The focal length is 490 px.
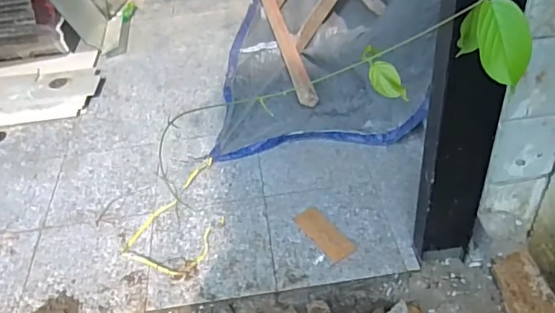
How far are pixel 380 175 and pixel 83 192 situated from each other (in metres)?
1.09

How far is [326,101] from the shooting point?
2.05 m

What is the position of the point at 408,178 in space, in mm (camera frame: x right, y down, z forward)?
(462, 78, 1740)

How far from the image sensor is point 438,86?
3.680 ft

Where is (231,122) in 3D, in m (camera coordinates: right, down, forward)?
(-0.192, -0.139, 2.038)

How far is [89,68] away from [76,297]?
127.7 centimetres

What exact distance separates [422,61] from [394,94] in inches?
41.88

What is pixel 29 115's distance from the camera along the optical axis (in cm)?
215.3

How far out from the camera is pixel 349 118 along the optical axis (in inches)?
78.02

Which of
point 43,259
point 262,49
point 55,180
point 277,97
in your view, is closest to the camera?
point 43,259

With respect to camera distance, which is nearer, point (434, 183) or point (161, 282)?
point (434, 183)

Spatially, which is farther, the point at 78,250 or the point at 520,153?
the point at 78,250

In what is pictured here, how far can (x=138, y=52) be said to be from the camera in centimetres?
253.0

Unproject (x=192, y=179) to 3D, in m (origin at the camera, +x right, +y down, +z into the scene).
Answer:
(-0.313, 0.084, 1.823)

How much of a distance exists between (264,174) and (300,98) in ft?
1.32

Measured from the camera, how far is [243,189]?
5.784 feet

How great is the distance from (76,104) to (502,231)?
1791 millimetres

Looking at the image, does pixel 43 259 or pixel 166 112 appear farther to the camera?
pixel 166 112

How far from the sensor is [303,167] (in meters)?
1.82

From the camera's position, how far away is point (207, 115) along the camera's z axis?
82.77 inches

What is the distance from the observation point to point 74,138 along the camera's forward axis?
2064mm

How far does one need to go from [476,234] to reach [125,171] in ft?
4.13

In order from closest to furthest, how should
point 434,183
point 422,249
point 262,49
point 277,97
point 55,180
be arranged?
1. point 434,183
2. point 422,249
3. point 55,180
4. point 277,97
5. point 262,49
